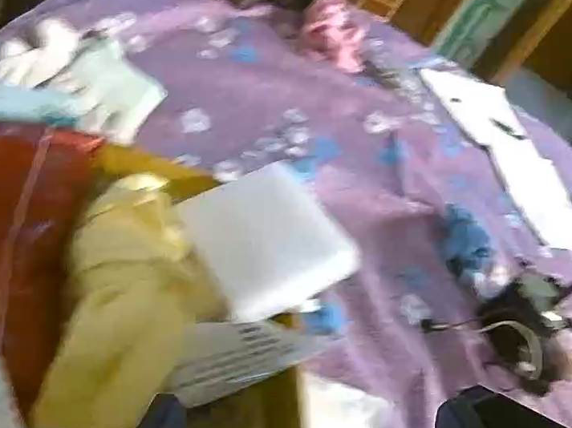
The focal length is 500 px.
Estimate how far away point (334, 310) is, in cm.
31.4
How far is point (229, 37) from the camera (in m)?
0.459
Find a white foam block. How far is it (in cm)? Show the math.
Location: (273, 250)
Endpoints: (208, 270), (324, 211)
Apparent size = sqrt((324 - 208)**2 + (270 - 211)**2) = 130 px
Real size ~ 6.7 cm
Depth = focal length * real size / apparent size = 500 * 6.7 / 130 = 25.8 cm
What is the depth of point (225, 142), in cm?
36.0
